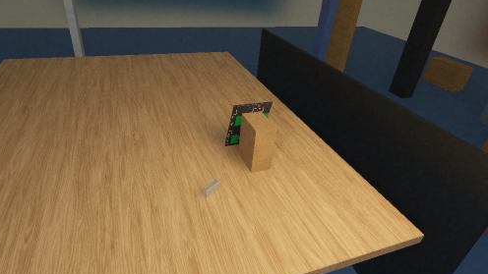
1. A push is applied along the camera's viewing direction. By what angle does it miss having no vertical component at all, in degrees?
32
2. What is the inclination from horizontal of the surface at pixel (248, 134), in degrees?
90
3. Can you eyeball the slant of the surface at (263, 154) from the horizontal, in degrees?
90
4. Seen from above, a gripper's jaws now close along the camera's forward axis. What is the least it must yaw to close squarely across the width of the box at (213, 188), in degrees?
54
